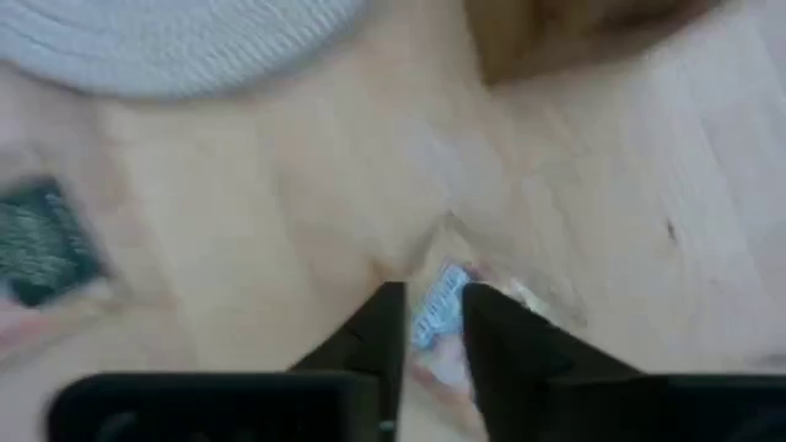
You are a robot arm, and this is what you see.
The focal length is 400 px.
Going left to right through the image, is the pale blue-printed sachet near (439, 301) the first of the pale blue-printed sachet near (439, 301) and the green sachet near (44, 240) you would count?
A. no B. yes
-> A. no
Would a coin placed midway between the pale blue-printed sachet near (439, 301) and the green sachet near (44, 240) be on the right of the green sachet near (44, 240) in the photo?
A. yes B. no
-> A. yes
